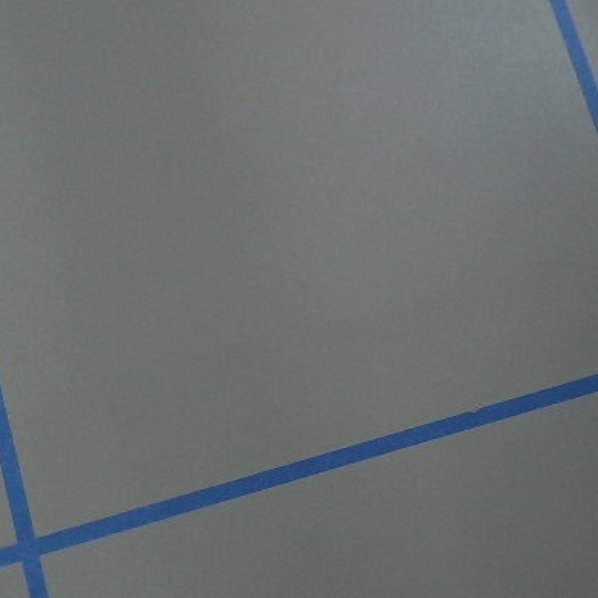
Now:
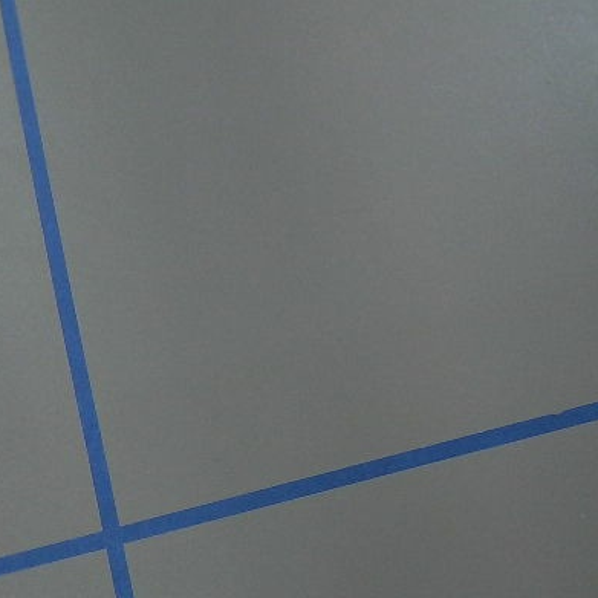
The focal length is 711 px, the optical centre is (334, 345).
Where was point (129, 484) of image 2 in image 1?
[44, 494]
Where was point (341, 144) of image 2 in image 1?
[258, 146]
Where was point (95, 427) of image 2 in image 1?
[8, 437]
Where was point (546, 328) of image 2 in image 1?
[462, 327]
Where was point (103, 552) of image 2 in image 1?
[18, 565]
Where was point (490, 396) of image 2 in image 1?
[408, 396]
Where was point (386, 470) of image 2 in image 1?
[307, 471]
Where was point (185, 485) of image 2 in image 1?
[103, 494]
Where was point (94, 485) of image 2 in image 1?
[7, 497]
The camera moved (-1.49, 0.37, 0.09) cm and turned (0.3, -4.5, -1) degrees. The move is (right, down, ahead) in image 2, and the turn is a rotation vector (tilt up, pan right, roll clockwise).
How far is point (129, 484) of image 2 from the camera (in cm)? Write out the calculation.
In image 1: (44, 494)
Lens distortion: small
Without the rotation = (44, 494) rotated by (-0.3, 4.5, 1) degrees = (104, 489)
Disparity in x = 104 - 129 = -25 px
Pixels from centre = 104 - 334 = -230 px
Depth = (focal length * move right - pixels from centre * move ahead) / disparity = (711 * (-1.49) - (-230) * 0.09) / (-25) = (-1059.39 - (-20.7)) / (-25) = -1038.69 / (-25) = 41.5 cm
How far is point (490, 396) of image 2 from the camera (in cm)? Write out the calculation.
In image 1: (408, 396)
Lens distortion: small
Without the rotation = (408, 396) rotated by (-0.3, 4.5, 1) degrees = (464, 402)
Disparity in x = 464 - 490 = -26 px
Pixels from centre = 464 - 334 = 130 px
Depth = (focal length * move right - pixels from centre * move ahead) / disparity = (711 * (-1.49) - 130 * 0.09) / (-26) = (-1059.39 - 11.7) / (-26) = -1071.09 / (-26) = 41.2 cm
